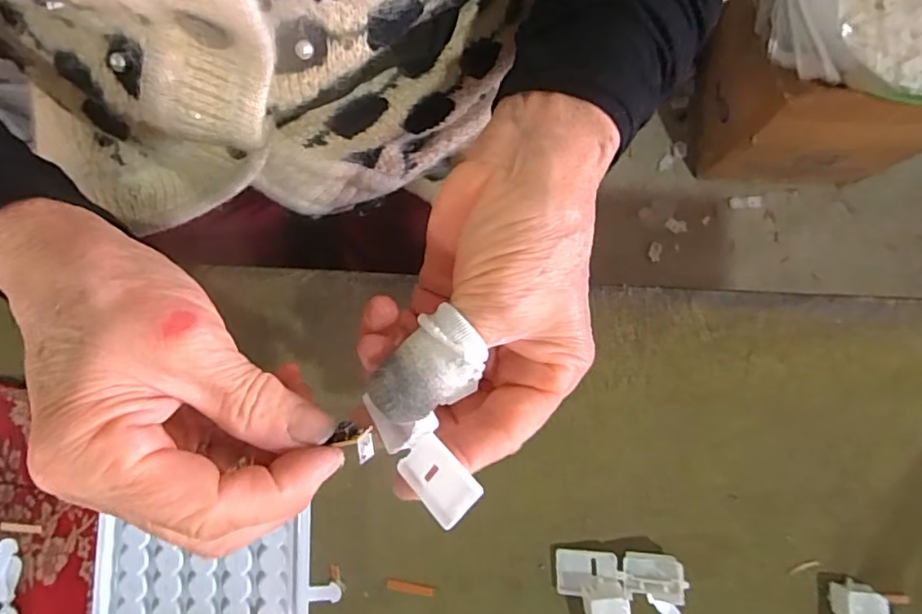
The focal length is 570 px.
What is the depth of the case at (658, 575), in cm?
26.1
